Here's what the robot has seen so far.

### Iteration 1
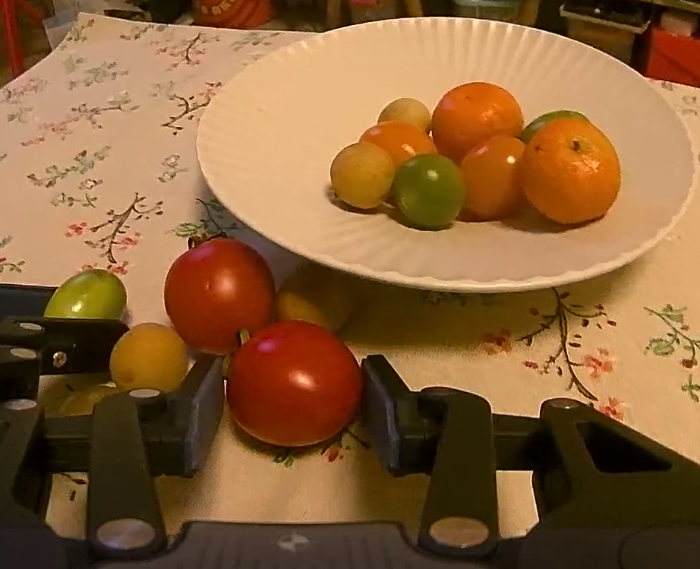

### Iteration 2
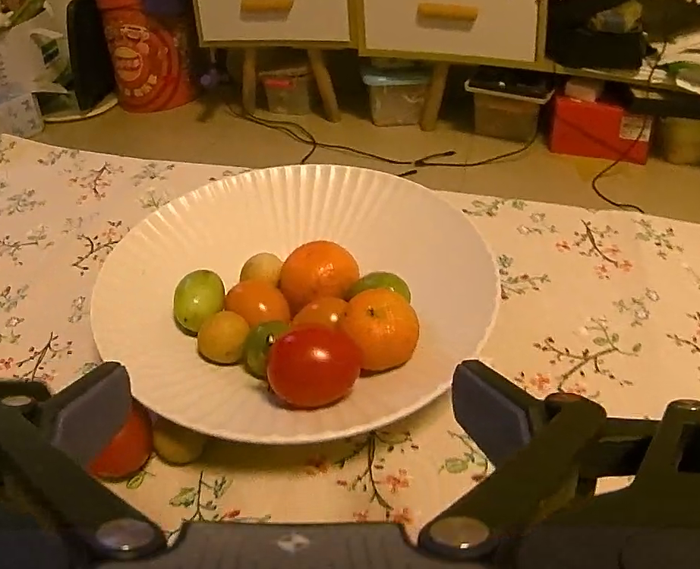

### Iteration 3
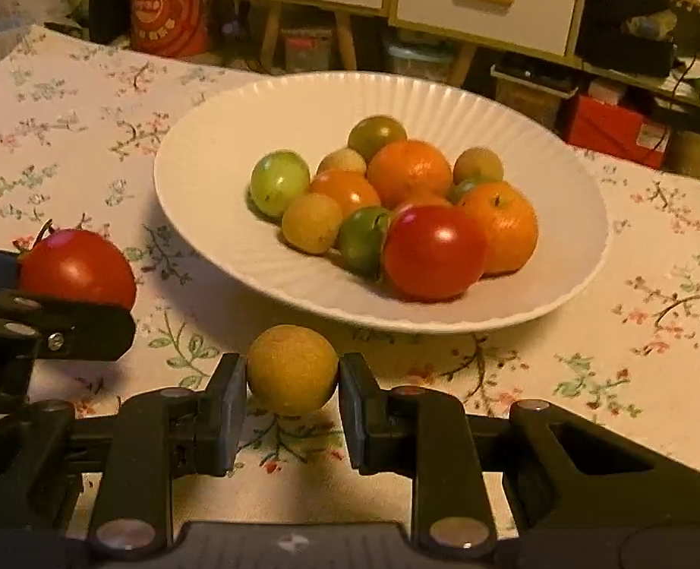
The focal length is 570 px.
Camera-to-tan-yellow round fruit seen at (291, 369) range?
about 0.133 m
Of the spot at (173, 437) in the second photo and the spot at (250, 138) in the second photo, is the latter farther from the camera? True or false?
true
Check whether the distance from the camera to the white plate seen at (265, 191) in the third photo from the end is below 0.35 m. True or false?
true
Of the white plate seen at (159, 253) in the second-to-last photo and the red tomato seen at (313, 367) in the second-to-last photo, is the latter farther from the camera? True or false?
false
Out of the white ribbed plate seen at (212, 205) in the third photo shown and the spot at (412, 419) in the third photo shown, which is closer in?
the spot at (412, 419) in the third photo shown
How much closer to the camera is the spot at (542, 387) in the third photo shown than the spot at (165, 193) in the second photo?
0.212 m
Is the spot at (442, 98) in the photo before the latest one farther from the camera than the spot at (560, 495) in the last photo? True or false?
true
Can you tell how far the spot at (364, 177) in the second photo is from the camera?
about 0.351 m
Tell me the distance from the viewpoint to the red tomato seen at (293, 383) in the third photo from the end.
about 0.131 m
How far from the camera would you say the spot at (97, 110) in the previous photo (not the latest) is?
about 1.394 m
